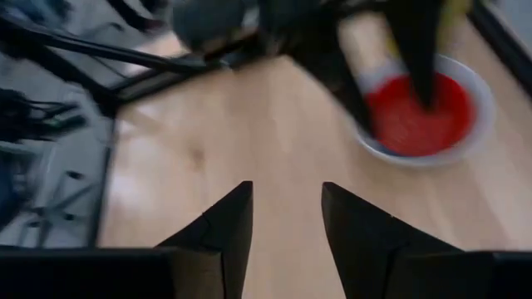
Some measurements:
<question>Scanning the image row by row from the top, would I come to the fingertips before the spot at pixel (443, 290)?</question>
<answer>Yes.</answer>
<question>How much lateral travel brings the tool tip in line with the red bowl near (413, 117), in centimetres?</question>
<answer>Approximately 19.1 cm right.</answer>
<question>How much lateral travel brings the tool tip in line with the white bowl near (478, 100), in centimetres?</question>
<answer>Approximately 24.6 cm right.</answer>
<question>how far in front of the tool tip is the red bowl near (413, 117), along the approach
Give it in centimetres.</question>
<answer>That'd be 26.3 cm.</answer>
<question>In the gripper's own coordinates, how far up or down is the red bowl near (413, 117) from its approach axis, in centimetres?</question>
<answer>It's 3.2 cm down in the gripper's frame.</answer>
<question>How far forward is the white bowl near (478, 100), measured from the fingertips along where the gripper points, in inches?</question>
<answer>Approximately 9.0 in.</answer>
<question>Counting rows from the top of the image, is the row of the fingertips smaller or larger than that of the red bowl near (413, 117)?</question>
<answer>The row number is larger for the fingertips.</answer>
